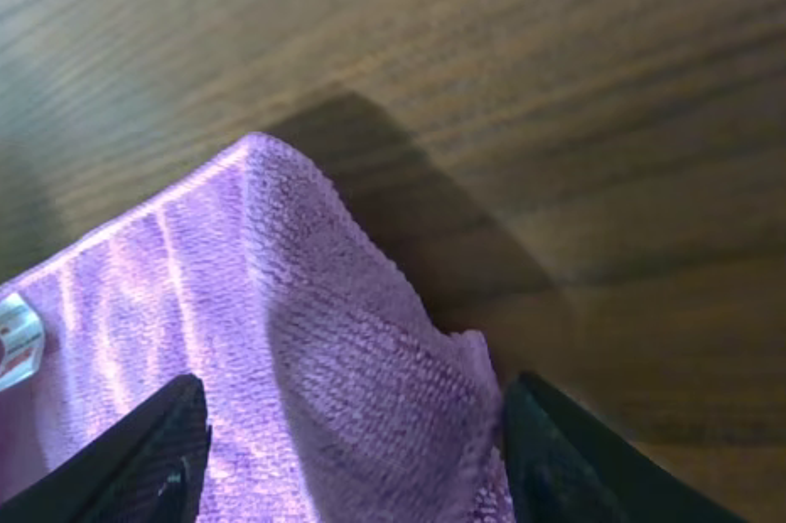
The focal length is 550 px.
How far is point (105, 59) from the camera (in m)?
0.217
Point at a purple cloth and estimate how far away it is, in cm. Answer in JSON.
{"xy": [230, 285], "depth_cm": 14.9}
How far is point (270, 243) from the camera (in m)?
0.101
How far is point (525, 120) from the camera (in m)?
0.116
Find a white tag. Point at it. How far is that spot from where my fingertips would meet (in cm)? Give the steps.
Where the fingertips would meet: pixel (346, 418), depth ≈ 9.5 cm
White tag: pixel (12, 321), depth ≈ 21.6 cm
Ahead = object depth − fingertip depth = 21.6 − 9.5 = 12.1 cm
Right of the fingertips ≈ -13.3 cm
Down from the fingertips ≈ 0.7 cm
Distance = √(ahead² + right² + down²) = √(12.1² + (-13.3)² + 0.7²) = 18.0 cm
